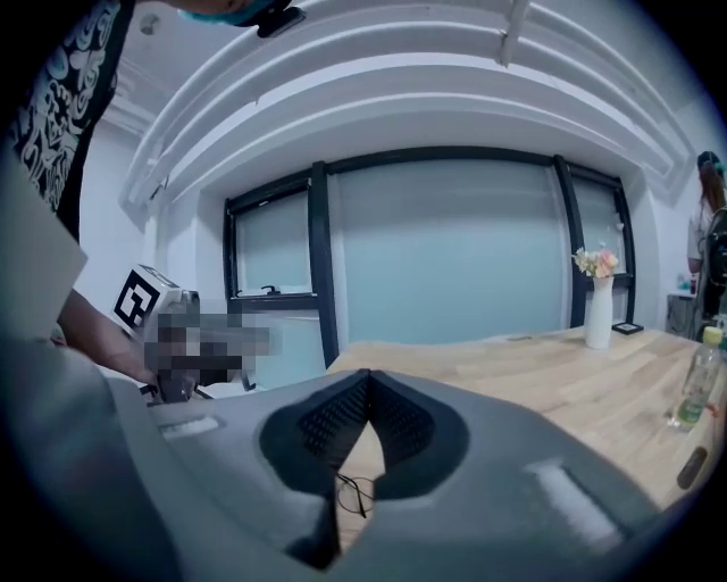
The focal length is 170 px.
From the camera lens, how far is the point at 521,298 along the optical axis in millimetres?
872

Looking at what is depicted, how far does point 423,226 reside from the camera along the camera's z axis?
3.199 feet

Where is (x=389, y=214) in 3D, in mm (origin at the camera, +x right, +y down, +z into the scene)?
(137, -445, 1011)

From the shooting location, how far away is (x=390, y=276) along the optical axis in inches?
40.67

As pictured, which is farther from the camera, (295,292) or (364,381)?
(295,292)

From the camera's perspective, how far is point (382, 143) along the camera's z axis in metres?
0.855

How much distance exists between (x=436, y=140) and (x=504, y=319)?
3.881 ft

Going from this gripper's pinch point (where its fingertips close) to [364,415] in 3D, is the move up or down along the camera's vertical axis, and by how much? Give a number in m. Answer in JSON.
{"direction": "down", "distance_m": 0.032}

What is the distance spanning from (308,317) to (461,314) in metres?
0.993

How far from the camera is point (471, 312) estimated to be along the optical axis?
94.6 centimetres

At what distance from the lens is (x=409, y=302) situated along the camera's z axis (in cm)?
101.9

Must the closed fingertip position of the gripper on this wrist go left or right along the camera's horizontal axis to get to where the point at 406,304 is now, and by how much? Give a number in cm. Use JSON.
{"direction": "right", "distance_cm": 24.6}

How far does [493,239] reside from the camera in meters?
0.892

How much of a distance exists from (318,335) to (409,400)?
3.786 ft

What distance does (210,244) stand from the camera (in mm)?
1081

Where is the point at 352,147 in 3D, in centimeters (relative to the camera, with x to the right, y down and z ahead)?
(-8.5, -84.1, 87.2)

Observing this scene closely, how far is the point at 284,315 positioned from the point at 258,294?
0.300 m

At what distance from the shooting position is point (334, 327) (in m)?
1.054

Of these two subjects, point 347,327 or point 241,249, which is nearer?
point 347,327

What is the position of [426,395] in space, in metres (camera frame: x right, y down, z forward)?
(0.028, 0.051, 0.071)

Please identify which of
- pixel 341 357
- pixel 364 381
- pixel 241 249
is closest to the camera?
pixel 364 381

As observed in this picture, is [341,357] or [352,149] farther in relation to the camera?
[352,149]

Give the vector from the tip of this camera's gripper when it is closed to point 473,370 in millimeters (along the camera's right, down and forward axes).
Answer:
(309, 185, 308)

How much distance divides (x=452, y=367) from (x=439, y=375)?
6.4cm

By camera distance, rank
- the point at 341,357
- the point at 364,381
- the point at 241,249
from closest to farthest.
the point at 364,381 < the point at 341,357 < the point at 241,249

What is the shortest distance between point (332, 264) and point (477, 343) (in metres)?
0.893

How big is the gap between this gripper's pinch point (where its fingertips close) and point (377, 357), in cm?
50.0
